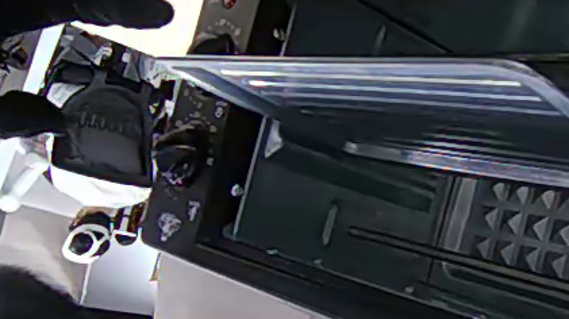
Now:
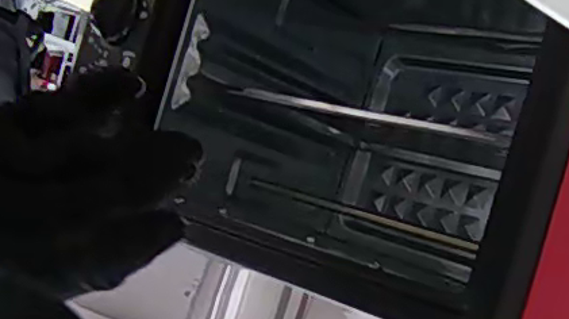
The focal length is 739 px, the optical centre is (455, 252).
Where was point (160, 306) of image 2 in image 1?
out of view
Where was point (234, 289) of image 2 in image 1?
out of view
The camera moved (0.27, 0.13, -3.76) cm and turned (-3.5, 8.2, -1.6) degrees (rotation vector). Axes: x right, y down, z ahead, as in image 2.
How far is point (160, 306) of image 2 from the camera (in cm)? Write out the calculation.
Match in image 1: out of view, so can't triangulate
Depth by eye ≈ 89.9 cm
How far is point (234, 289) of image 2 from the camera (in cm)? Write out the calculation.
Match in image 1: out of view, so can't triangulate
Depth by eye ≈ 80.1 cm
